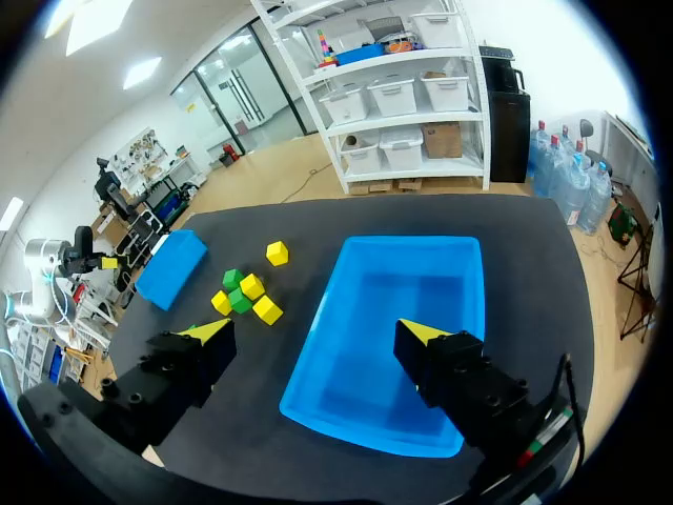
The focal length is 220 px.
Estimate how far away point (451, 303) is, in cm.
24.2
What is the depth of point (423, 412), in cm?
17.1
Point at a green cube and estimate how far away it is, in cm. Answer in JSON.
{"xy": [239, 300], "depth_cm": 35.4}
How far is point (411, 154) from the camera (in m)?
1.312
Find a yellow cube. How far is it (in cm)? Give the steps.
Location: (265, 307)
Edges: (258, 301), (276, 319)
Size in the image = √((276 − 258)² + (319 − 301)²) = 25 px
Real size ≈ 3.9 cm
Distance from the camera = focal length × real size / size in the image = 220 × 3.9 / 25 = 34.3 cm
